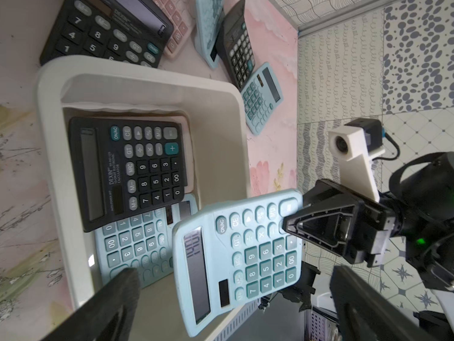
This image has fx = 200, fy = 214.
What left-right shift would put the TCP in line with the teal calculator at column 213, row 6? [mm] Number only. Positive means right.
-38
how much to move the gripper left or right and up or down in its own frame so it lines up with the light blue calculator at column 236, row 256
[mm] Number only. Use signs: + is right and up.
1, -86
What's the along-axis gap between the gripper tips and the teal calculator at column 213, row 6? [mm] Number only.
377
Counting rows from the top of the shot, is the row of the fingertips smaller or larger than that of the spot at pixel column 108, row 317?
Smaller.
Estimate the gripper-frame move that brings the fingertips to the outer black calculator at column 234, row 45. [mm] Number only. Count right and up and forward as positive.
-2, 101, 434
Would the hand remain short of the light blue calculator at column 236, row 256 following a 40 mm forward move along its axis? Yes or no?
Yes.
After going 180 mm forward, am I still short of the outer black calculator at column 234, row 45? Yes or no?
Yes.
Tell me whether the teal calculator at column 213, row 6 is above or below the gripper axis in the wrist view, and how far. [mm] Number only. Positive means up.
156
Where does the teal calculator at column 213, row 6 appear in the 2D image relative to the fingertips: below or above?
Above.
